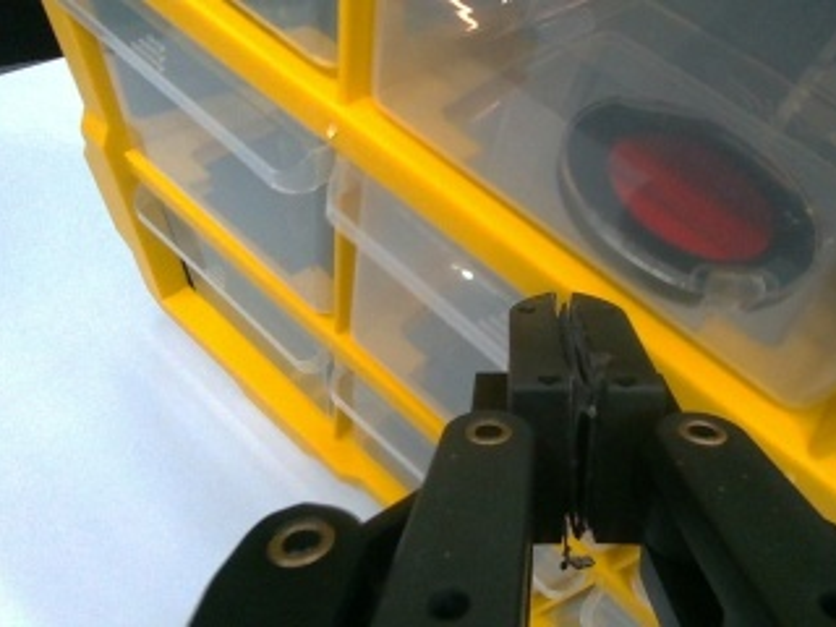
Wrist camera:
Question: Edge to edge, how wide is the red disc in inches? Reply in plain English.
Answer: 0.7 inches wide.

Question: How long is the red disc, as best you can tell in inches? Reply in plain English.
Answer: Looks like 1.2 inches.

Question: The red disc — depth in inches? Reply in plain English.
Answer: It's about 3.9 inches away.

